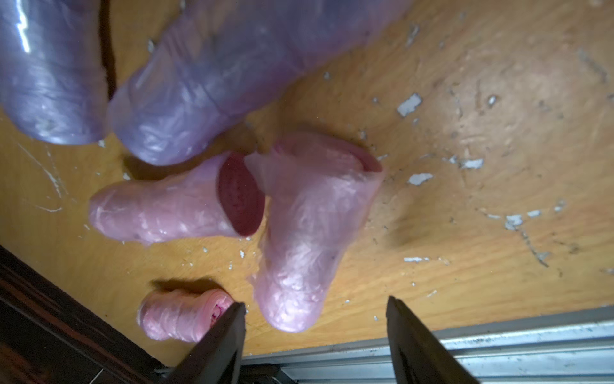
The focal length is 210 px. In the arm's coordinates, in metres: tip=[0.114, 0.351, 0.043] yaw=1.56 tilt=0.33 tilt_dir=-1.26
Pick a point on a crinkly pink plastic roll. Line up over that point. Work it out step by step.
Crinkly pink plastic roll: pixel (205, 202)
Spot straight below the gripper: (332, 246)
Gap right in the image ≈ -0.051 m
Gap up in the image ≈ 0.039 m
Image right, in the arm's axes = (cos(yaw), sin(yaw)) = (cos(1.56), sin(1.56)) = (0.011, 1.000)
Image up, in the arm's axes = (-sin(yaw), cos(yaw)) = (-1.000, 0.011)
Move = gap right × image right + gap up × image up = -0.051 × (0.011, 1.000) + 0.039 × (-1.000, 0.011) = (-0.040, -0.051) m
New position = tip + move = (0.114, 0.351) + (-0.040, -0.051) = (0.074, 0.300) m
Length of the move = √((-0.040)² + (-0.051)²) = 0.065 m
Already lined up (within 0.02 m)? 0.065 ≥ 0.02, so no
